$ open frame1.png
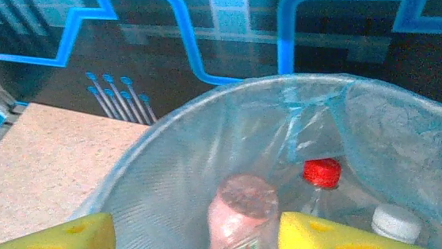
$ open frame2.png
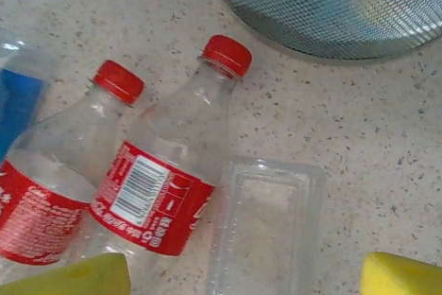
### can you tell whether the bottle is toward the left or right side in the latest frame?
Left.

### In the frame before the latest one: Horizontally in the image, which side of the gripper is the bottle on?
Right.

